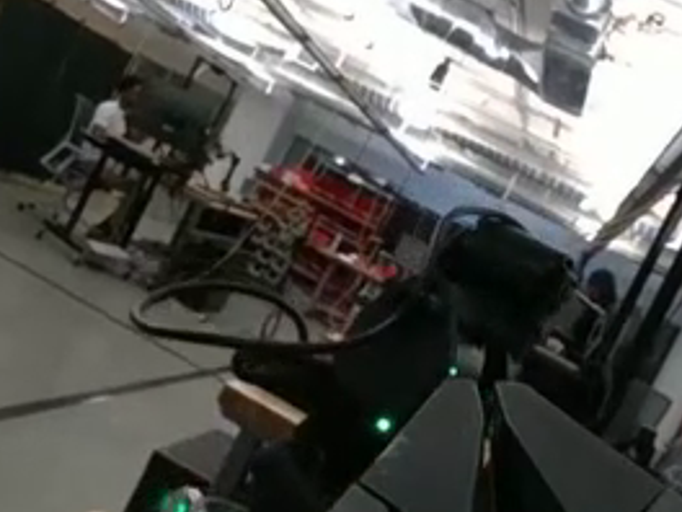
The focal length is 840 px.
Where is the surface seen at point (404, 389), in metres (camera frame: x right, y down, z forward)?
(0.037, 0.077, 0.481)

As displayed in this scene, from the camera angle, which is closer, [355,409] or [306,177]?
[355,409]

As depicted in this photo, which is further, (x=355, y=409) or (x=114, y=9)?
(x=114, y=9)

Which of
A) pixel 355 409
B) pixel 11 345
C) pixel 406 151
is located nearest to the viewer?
pixel 355 409

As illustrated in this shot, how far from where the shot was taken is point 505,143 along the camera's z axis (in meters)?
5.881

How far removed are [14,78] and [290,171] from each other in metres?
2.115

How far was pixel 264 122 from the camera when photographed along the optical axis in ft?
21.033

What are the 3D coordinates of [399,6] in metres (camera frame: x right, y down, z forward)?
(0.407, -1.705, 5.769)

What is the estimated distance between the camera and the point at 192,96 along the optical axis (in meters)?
6.313

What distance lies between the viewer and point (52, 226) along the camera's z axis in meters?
6.869

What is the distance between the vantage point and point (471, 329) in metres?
0.466

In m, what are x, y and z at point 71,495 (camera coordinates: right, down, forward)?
(-0.951, 0.850, 3.042)

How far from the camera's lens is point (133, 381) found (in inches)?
179.15

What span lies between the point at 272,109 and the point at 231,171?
561 mm

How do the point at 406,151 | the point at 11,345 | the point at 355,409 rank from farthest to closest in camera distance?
the point at 406,151, the point at 11,345, the point at 355,409

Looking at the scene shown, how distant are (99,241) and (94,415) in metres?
3.026

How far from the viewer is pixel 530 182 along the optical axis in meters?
5.843

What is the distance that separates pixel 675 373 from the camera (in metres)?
5.639

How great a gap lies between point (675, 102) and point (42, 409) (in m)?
4.194

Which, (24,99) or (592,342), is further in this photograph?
(24,99)

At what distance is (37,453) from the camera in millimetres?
3240

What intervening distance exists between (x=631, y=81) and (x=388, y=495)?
5.886m

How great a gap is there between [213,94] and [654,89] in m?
3.125
